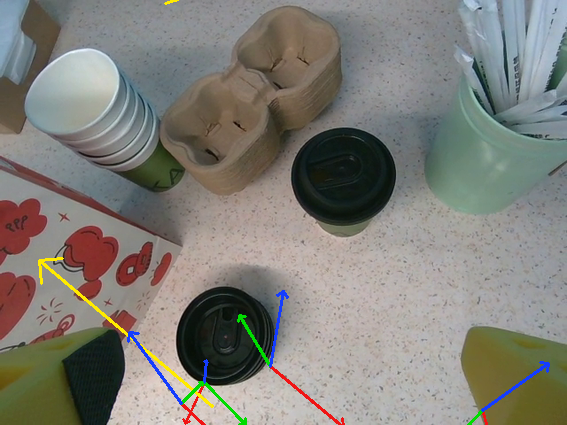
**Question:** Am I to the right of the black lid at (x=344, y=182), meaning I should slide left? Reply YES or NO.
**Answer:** NO

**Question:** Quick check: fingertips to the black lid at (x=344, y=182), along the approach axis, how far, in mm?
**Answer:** about 200 mm

